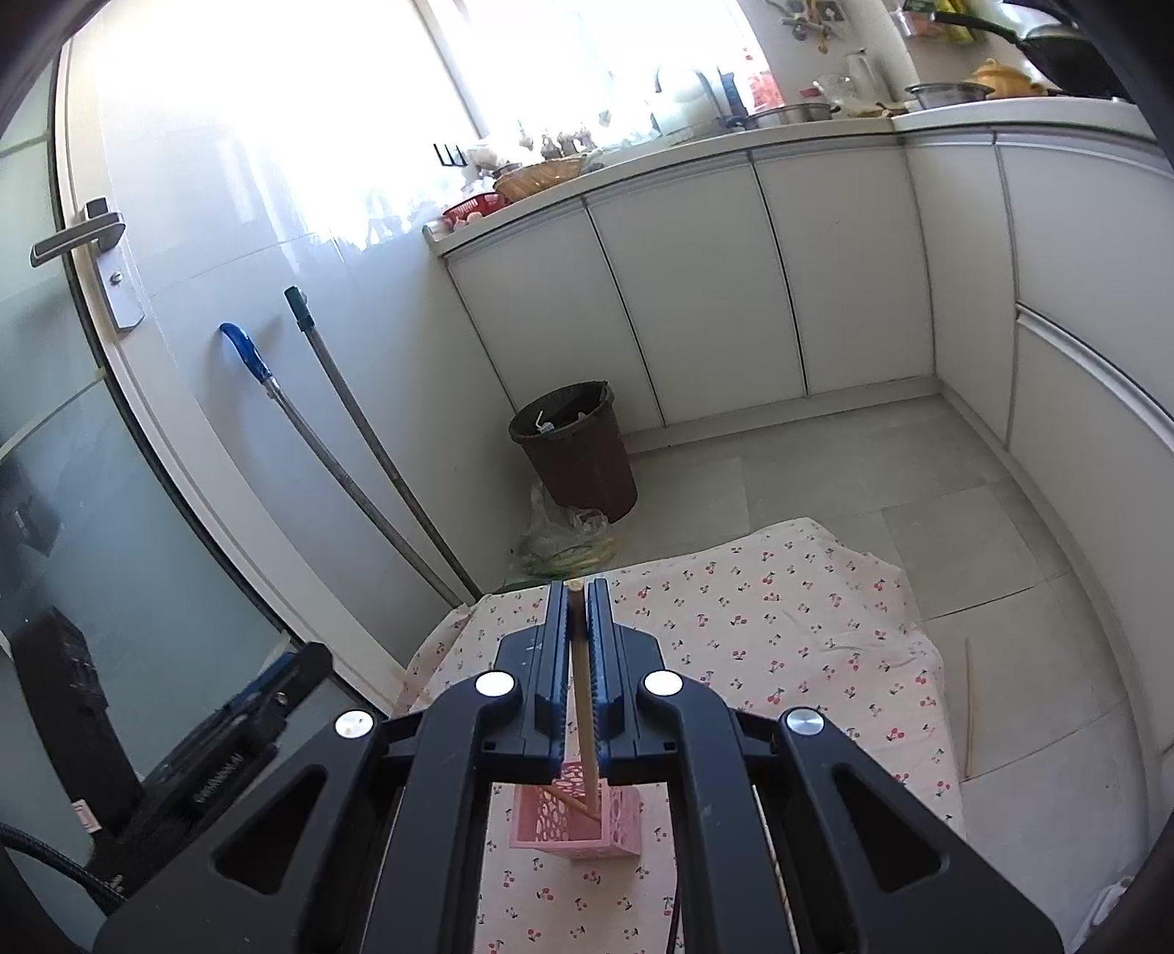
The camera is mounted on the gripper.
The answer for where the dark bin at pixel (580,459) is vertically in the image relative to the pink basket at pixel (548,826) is up.
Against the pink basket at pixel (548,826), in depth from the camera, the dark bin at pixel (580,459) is farther.
